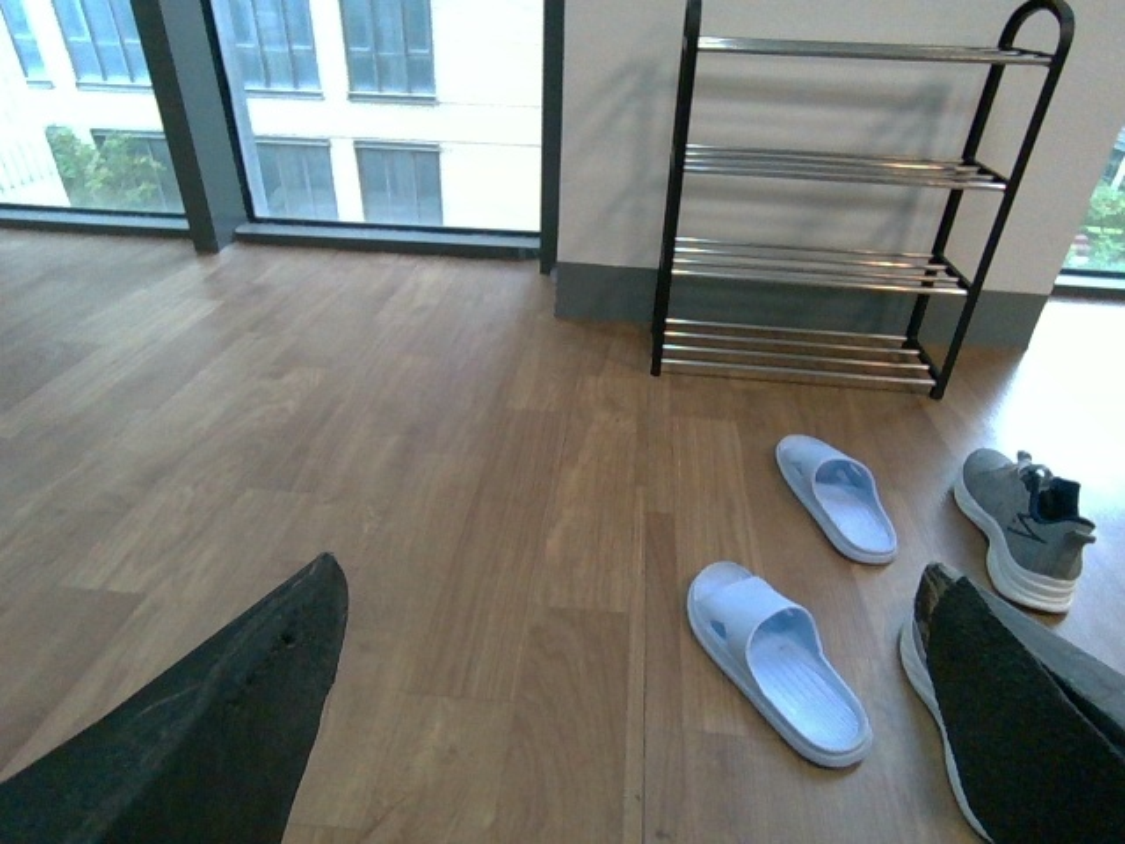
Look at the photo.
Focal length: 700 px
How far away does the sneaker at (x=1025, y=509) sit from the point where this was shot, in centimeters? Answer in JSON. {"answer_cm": 81.9}
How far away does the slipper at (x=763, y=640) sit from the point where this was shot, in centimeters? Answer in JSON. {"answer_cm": 69.9}
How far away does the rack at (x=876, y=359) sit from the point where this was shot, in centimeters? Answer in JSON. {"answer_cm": 126.6}
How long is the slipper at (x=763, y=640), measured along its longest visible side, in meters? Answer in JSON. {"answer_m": 0.230}
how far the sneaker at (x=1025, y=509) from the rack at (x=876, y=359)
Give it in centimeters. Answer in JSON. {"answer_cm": 50.0}
